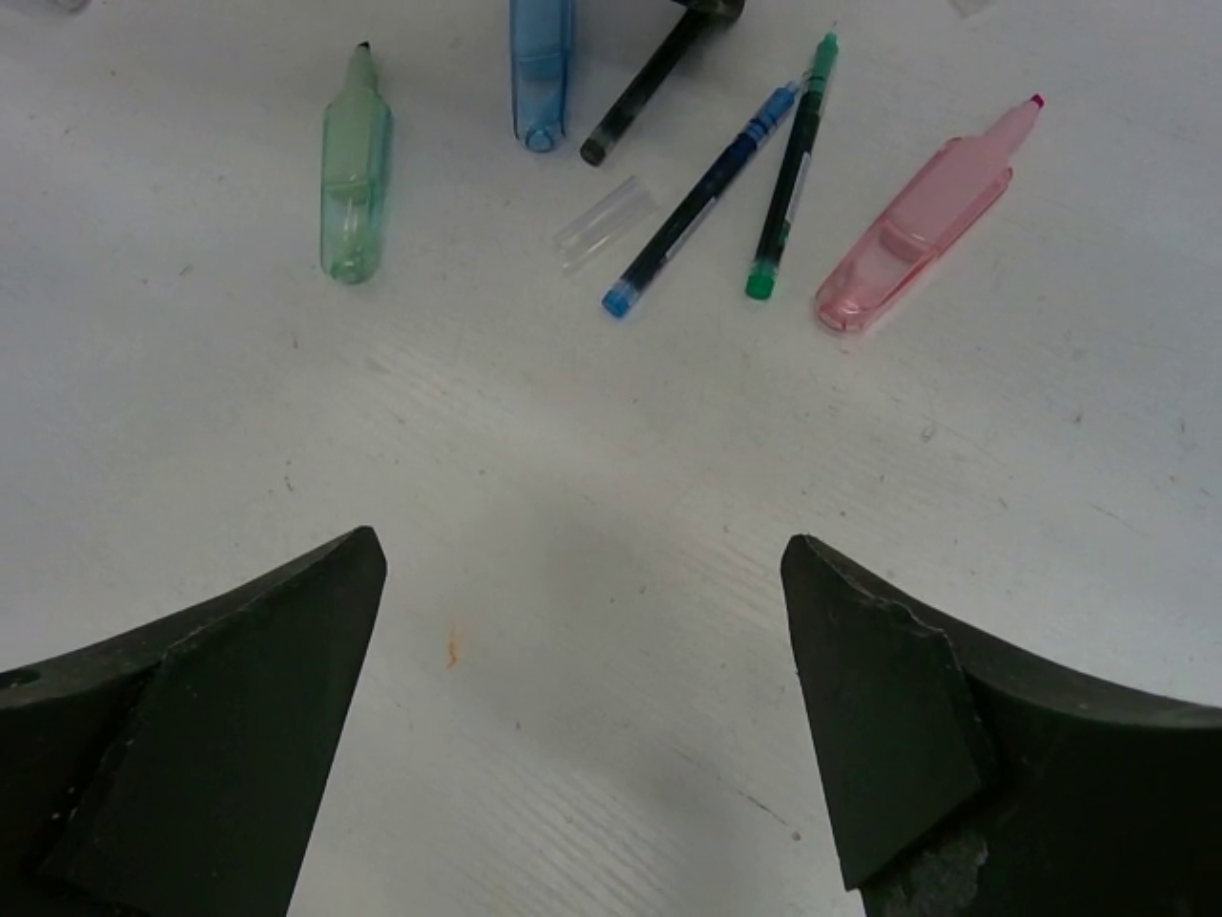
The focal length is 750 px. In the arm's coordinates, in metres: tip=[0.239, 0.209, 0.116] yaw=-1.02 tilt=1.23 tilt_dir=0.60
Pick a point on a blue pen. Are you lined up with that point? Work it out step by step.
Blue pen: pixel (676, 230)
Spot straight below the gripper: (640, 622)
Error right in the image ≈ 0.017 m
Error up in the image ≈ 0.140 m
Image right, in the arm's axes = (cos(yaw), sin(yaw)) = (cos(-1.02), sin(-1.02)) = (0.523, -0.852)
Image up, in the arm's axes = (-sin(yaw), cos(yaw)) = (0.852, 0.523)
Move = error right * image right + error up * image up = 0.017 * (0.523, -0.852) + 0.140 * (0.852, 0.523) = (0.128, 0.059) m
New position = tip + move = (0.239, 0.209) + (0.128, 0.059) = (0.367, 0.268) m
Distance to move = sqrt(0.128^2 + 0.059^2) = 0.141 m
Lined up (within 0.02 m)? 0.141 >= 0.02, so no
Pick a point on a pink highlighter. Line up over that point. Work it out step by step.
Pink highlighter: pixel (961, 182)
Spot straight below the gripper: (640, 622)
Error right in the image ≈ 0.115 m
Error up in the image ≈ 0.145 m
Image right, in the arm's axes = (cos(yaw), sin(yaw)) = (cos(-1.02), sin(-1.02)) = (0.523, -0.852)
Image up, in the arm's axes = (-sin(yaw), cos(yaw)) = (0.852, 0.523)
Move = error right * image right + error up * image up = 0.115 * (0.523, -0.852) + 0.145 * (0.852, 0.523) = (0.184, -0.022) m
New position = tip + move = (0.239, 0.209) + (0.184, -0.022) = (0.423, 0.187) m
Distance to move = sqrt(0.184^2 + (-0.022)^2) = 0.185 m
Lined up before moving (within 0.02 m)? 0.185 >= 0.02, so no
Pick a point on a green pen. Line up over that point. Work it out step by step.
Green pen: pixel (783, 209)
Spot straight below the gripper: (640, 622)
Error right in the image ≈ 0.056 m
Error up in the image ≈ 0.144 m
Image right, in the arm's axes = (cos(yaw), sin(yaw)) = (cos(-1.02), sin(-1.02)) = (0.523, -0.852)
Image up, in the arm's axes = (-sin(yaw), cos(yaw)) = (0.852, 0.523)
Move = error right * image right + error up * image up = 0.056 * (0.523, -0.852) + 0.144 * (0.852, 0.523) = (0.152, 0.028) m
New position = tip + move = (0.239, 0.209) + (0.152, 0.028) = (0.391, 0.237) m
Distance to move = sqrt(0.152^2 + 0.028^2) = 0.155 m
Lined up before moving (within 0.02 m)? 0.155 >= 0.02, so no
